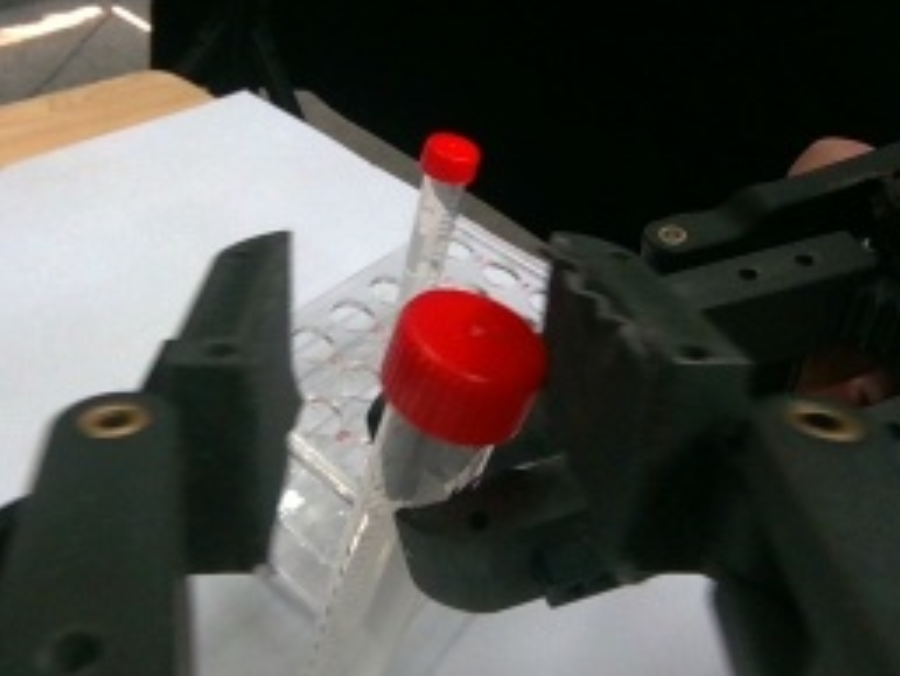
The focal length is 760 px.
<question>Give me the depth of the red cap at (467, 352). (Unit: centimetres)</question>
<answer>About 9.9 centimetres.</answer>
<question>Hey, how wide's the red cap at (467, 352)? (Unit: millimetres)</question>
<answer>About 20 millimetres.</answer>
